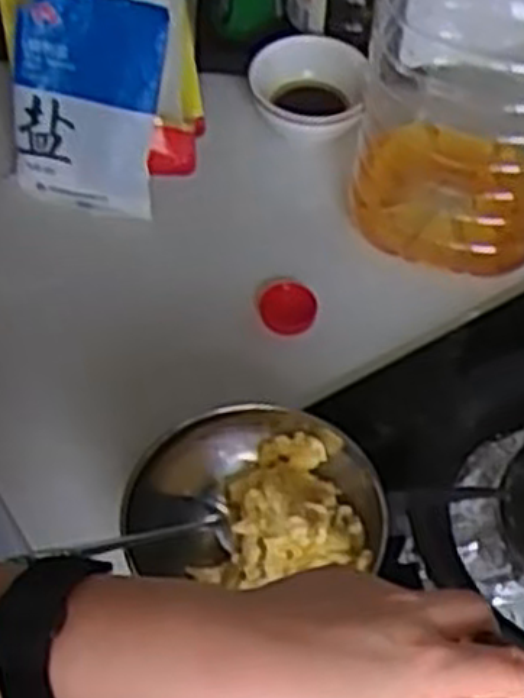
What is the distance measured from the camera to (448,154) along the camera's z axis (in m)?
0.83

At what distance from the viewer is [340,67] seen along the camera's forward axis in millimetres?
910

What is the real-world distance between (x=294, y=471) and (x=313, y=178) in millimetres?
361

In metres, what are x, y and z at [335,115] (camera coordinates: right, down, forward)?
(0.059, -0.186, 0.877)

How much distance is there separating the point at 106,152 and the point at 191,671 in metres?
0.54

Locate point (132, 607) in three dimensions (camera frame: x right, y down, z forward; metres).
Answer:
(-0.049, 0.099, 0.403)

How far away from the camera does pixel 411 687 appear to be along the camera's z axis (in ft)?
1.30

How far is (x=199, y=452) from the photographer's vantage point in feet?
2.22

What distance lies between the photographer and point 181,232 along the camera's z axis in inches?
43.88

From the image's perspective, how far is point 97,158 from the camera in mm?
851

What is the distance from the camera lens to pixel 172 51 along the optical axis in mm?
835

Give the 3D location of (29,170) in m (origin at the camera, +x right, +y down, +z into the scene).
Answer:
(-0.183, -0.139, 0.867)

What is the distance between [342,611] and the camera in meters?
0.41

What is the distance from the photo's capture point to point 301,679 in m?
0.39

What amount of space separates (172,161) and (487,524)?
16.30 inches
